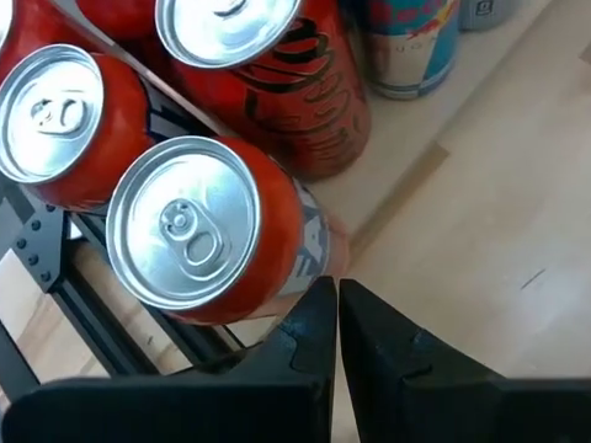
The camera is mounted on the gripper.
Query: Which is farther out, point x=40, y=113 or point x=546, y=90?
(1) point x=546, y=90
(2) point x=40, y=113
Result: 1
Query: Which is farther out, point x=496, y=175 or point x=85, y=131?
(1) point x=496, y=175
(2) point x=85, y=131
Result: 1
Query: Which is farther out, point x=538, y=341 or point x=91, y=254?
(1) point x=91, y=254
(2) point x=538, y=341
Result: 1
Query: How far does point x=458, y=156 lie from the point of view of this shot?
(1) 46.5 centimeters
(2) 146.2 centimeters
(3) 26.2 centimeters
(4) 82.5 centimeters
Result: 3
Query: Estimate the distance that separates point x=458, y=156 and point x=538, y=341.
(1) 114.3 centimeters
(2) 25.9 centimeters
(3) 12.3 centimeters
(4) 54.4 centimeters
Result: 3
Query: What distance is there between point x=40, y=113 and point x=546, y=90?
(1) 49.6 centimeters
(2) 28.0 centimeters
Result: 2
